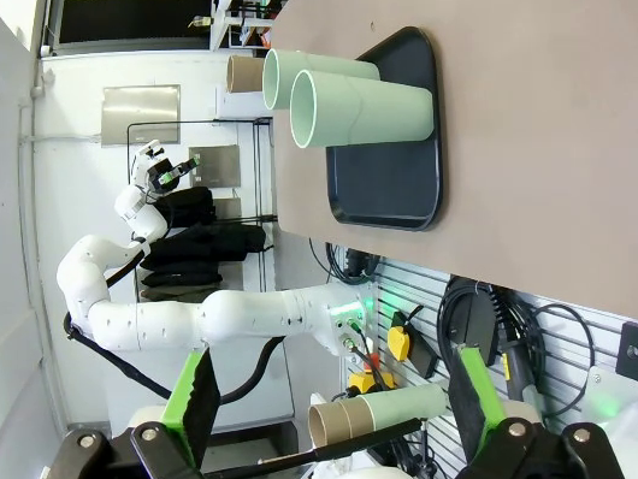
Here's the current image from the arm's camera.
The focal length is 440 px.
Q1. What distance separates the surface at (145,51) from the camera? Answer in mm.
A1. 3746 mm

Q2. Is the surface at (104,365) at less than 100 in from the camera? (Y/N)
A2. N

